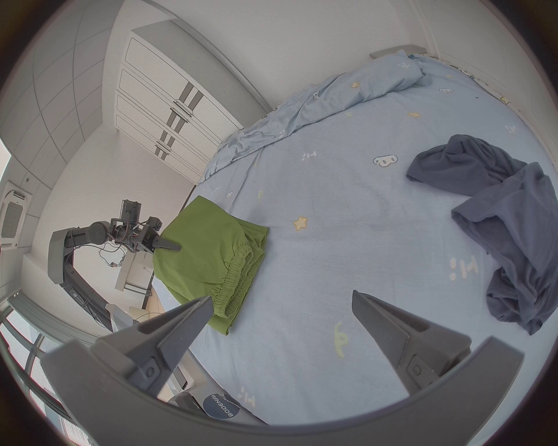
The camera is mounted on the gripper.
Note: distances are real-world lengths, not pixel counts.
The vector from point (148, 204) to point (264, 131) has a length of 300.8 centimeters.
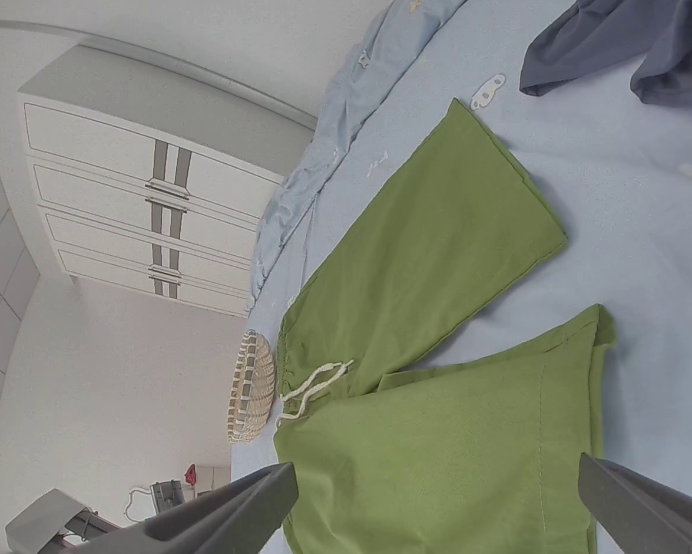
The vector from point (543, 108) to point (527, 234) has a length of 12.9 centimeters.
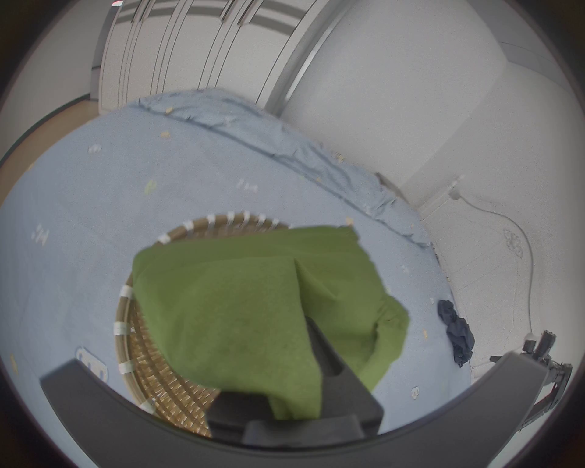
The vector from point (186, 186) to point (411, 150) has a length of 193.7 centimeters.
